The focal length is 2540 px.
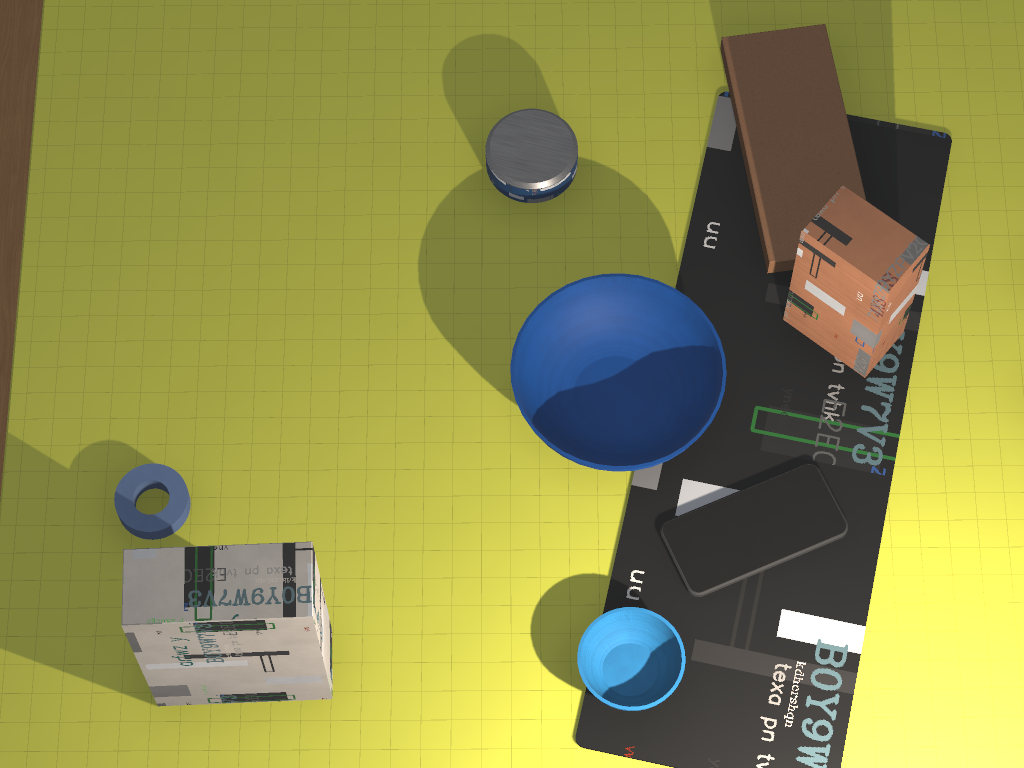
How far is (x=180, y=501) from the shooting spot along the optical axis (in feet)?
7.234

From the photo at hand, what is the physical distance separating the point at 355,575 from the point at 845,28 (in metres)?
0.715

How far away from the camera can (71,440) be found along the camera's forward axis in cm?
225.0

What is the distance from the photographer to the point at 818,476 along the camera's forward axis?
2218 millimetres

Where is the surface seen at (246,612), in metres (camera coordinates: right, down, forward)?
(-0.205, 0.176, 1.960)

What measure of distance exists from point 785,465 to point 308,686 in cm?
46.3

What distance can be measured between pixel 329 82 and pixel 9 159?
1.041 metres

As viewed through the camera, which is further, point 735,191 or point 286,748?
point 735,191

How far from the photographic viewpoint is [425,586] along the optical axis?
2.191 metres

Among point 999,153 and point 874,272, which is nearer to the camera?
point 874,272

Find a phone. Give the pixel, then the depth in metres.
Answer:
(753, 529), 2.198 metres

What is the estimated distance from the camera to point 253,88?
7.869ft

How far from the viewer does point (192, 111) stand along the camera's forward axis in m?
2.389

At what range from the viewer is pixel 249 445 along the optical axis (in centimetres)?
224.7

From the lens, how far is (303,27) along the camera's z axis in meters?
2.426

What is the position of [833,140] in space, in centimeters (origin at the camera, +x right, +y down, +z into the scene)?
(29.6, -22.5, 234.1)

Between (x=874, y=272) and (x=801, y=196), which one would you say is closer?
(x=874, y=272)

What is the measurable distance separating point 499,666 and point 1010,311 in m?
0.570
